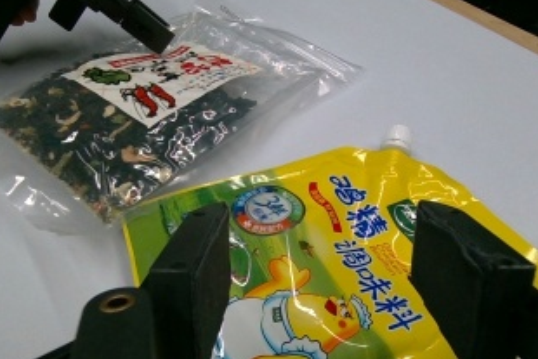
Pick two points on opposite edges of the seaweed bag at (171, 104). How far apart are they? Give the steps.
Real size ~ 27.7 cm
Edge pixels: (2, 185), (305, 41)
Apparent size = sqrt((305 - 2)**2 + (185 - 41)**2) = 335 px
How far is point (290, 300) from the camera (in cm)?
17.9
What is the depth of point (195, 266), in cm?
7.1
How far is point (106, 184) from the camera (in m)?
0.220
